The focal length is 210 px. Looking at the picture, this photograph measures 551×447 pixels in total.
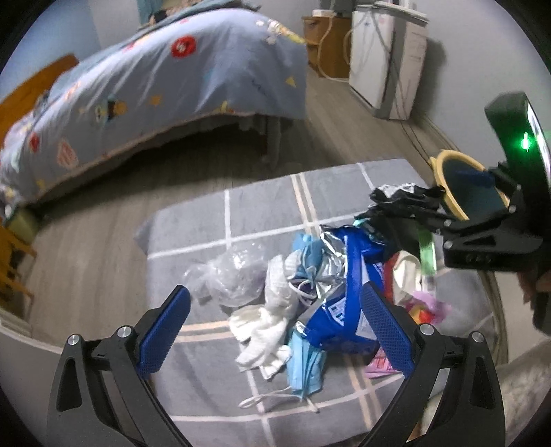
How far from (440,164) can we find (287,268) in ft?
1.23

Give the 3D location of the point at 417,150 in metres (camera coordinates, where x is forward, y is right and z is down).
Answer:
(0.749, 0.637, -0.346)

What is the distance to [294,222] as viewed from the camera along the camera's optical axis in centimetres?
31.5

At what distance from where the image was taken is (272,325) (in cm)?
21.0

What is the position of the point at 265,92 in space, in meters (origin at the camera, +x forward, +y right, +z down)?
(0.499, -0.028, -0.370)

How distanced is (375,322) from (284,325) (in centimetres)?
13.5

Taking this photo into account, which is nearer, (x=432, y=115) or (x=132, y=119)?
(x=132, y=119)

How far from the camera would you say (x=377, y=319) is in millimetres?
88

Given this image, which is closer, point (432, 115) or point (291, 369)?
point (291, 369)

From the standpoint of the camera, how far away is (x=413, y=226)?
11.03 inches

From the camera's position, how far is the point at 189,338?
22.9cm

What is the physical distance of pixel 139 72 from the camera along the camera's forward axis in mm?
407

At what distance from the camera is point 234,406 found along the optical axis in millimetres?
179

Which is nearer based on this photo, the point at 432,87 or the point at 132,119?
the point at 132,119

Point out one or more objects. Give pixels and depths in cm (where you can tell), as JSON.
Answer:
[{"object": "white gloves", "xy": [265, 330], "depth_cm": 21.0}, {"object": "grey plaid cushion", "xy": [262, 206], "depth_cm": 33.2}, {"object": "blue face mask", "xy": [307, 364], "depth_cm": 18.2}, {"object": "pink wrapper", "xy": [424, 306], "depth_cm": 16.0}, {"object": "crumpled clear bag", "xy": [231, 275]}]

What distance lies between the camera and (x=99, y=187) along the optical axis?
760mm

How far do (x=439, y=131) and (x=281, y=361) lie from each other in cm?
113.9

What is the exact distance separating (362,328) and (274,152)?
0.62 metres
